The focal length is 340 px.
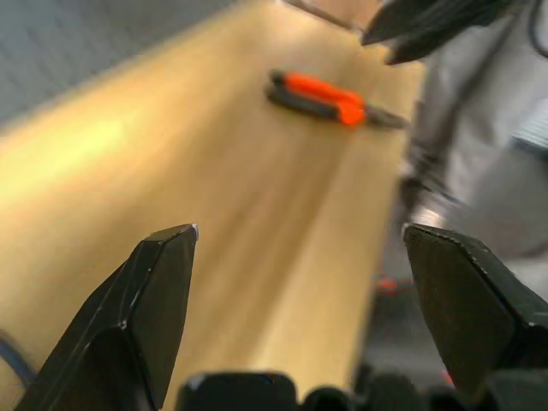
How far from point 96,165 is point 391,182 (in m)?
0.255

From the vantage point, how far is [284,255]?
238 mm

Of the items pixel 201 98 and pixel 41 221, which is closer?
pixel 41 221

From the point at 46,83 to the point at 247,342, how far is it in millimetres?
240

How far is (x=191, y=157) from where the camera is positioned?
26.9cm

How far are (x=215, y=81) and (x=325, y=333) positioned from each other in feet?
0.861

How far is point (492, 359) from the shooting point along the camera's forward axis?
0.213ft

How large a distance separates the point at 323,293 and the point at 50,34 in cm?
27.3

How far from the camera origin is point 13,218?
7.68 inches

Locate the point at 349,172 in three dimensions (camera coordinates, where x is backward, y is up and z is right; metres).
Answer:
(-0.315, 0.033, 0.071)

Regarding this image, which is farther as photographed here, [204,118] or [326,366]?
[204,118]

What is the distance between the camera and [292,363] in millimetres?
194

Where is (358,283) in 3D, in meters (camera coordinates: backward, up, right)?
(-0.242, -0.055, 0.061)

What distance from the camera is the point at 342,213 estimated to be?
27.9 cm

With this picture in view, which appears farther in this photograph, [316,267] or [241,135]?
[241,135]

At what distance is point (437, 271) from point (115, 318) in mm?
74

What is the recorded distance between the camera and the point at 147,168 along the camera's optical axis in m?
0.249

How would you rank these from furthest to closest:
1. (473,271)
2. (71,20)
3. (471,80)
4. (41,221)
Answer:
(471,80), (71,20), (41,221), (473,271)

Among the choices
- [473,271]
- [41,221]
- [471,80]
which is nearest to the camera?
[473,271]

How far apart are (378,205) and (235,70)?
0.212 metres

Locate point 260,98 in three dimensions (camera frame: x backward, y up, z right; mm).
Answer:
(-347, 113, -13)

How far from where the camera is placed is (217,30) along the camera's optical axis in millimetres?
418

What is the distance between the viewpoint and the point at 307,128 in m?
0.337
